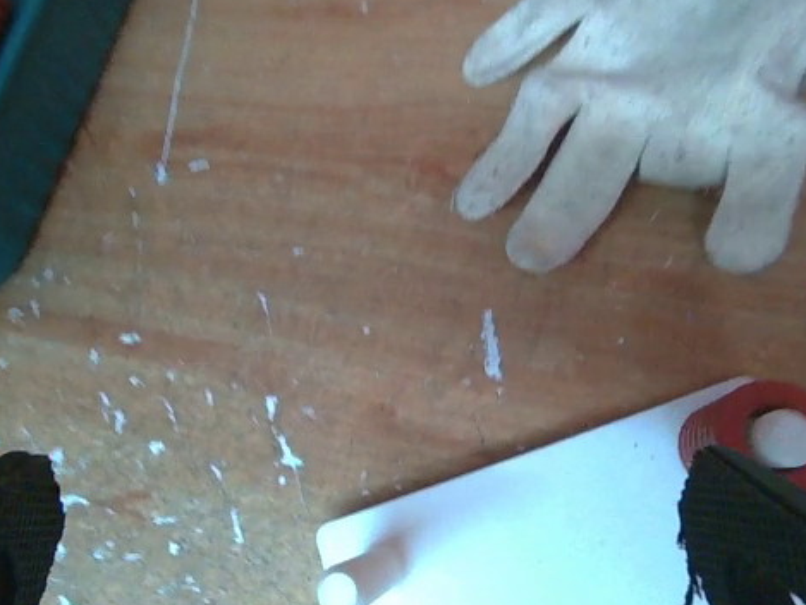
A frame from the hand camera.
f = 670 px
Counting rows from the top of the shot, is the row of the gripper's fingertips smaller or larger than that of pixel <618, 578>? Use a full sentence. The row number is smaller for the gripper's fingertips.
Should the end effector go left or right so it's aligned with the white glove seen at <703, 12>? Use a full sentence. To center on the white glove seen at <703, 12>, the arm must translate right.
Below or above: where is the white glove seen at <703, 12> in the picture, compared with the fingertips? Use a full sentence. In the picture, the white glove seen at <703, 12> is above the fingertips.
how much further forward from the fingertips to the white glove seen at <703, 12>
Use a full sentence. The forward distance from the fingertips along the gripper's axis to the white glove seen at <703, 12> is 8 inches.
